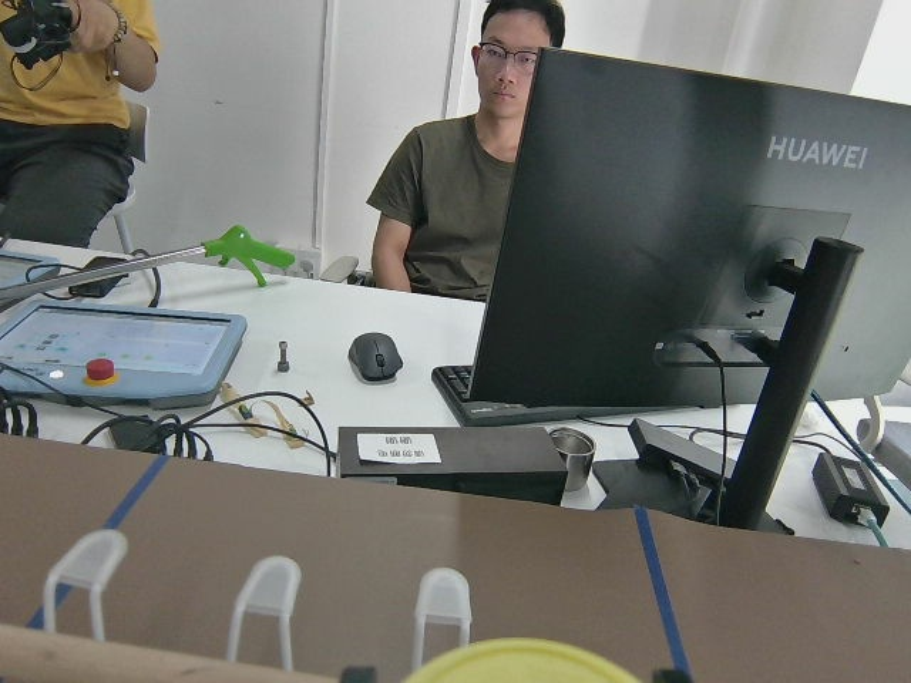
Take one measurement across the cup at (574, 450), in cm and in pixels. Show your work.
Actual span ≈ 6.7 cm
Edge pixels: (568, 427), (585, 484)
Span in pixels = √((585 - 568)² + (484 - 427)²) = 59 px
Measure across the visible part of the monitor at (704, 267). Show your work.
Actual span ≈ 31.6 cm
Edge pixels: (684, 404), (734, 79)
Span in pixels = √((734 - 684)² + (404 - 79)²) = 329 px
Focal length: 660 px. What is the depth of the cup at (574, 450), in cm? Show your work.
Distance = focal length · actual span / span in pixels = 660 · 6.7 / 59 = 74.9 cm
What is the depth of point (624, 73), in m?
0.50
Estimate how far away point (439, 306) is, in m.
1.17
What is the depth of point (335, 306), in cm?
111.1
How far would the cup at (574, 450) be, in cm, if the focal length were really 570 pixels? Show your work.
Distance = focal length · actual span / span in pixels = 570 · 6.7 / 59 = 64.7 cm
